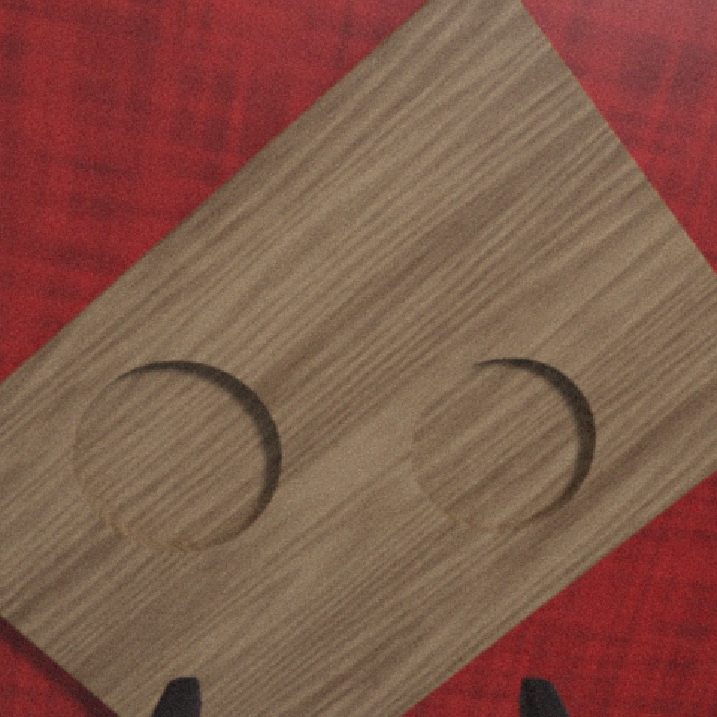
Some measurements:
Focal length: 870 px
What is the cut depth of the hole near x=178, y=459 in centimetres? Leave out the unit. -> 0.6
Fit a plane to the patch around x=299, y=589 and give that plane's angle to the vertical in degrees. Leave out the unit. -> 90
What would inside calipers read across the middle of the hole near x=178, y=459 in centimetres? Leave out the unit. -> 4.7
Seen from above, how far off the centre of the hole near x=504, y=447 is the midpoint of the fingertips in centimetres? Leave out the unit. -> 4.5
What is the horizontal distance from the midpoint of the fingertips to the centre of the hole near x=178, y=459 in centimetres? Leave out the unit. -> 3.1
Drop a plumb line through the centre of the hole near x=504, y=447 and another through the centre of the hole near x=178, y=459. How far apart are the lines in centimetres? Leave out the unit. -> 7.6
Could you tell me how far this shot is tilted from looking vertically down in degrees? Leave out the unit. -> 17
